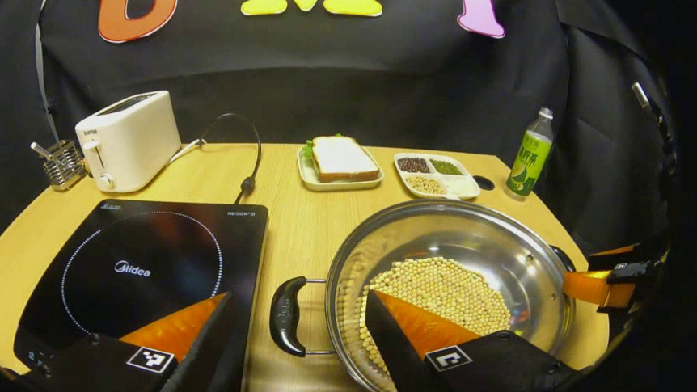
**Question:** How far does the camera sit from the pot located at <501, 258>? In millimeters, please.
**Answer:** 283 millimeters

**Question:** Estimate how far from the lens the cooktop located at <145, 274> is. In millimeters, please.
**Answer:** 184 millimeters

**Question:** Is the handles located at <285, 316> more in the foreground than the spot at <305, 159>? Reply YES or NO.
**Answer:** YES

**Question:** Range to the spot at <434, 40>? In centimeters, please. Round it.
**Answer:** 53 centimeters

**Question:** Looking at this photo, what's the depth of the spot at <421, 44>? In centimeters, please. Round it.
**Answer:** 54 centimeters

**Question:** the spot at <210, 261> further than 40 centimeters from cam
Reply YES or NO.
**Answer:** NO

